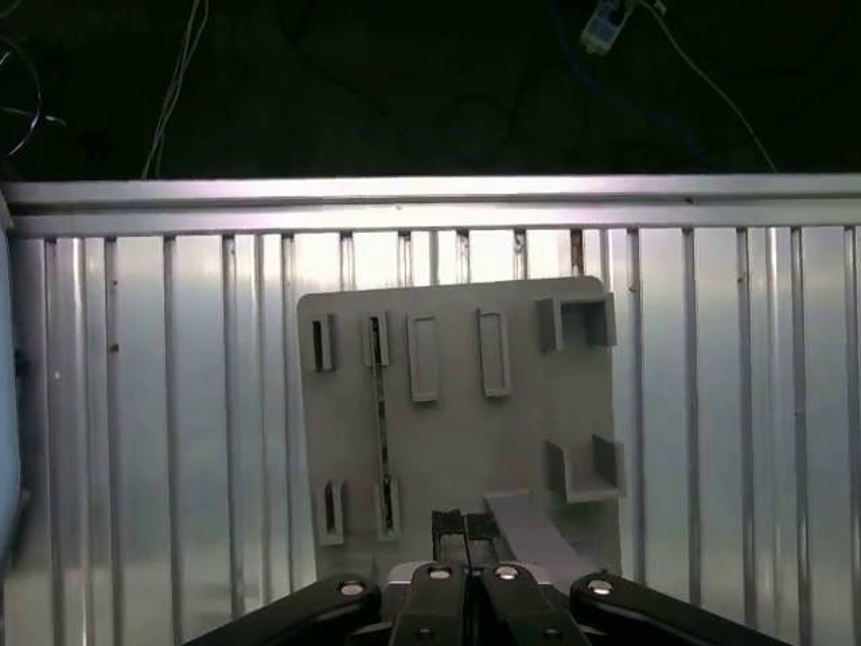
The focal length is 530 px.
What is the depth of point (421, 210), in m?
0.367
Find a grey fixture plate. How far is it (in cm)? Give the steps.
Pixel: (486, 393)
Opposite edges: (307, 441), (612, 422)
Apparent size = √((612 - 307)² + (441 - 422)²) = 306 px
True size ≈ 20.6 cm
Depth = focal length · true size / apparent size = 530 · 20.6 / 306 = 35.7 cm
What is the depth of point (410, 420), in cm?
35.6
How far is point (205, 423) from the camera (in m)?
0.361
